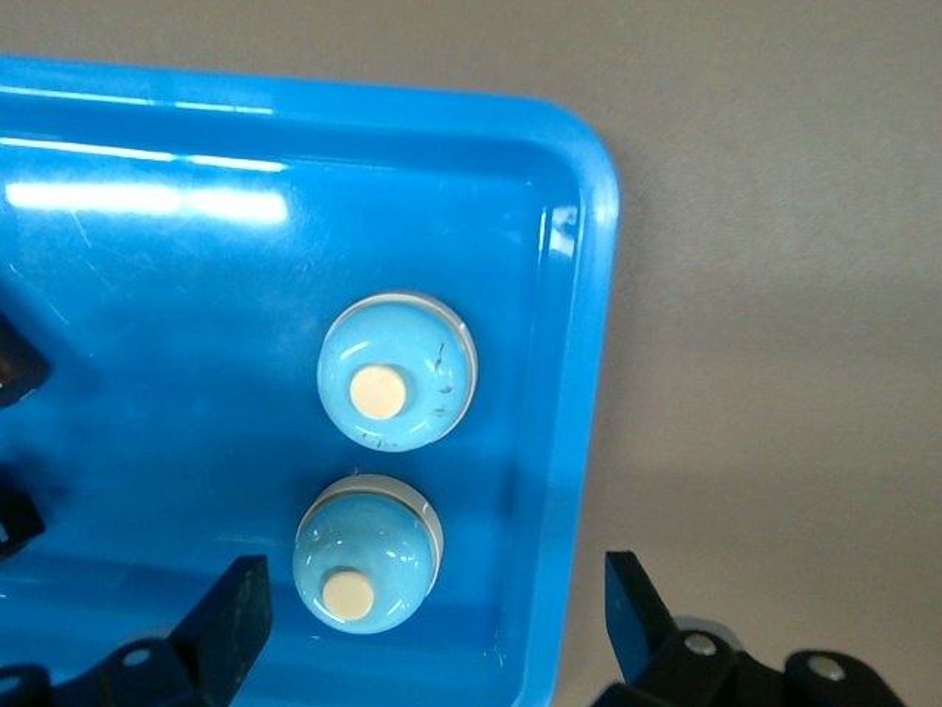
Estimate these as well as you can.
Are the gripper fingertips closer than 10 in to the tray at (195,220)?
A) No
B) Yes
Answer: B)
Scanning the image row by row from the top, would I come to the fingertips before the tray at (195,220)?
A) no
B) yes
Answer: A)
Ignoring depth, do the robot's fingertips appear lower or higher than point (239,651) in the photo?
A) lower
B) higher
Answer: B)
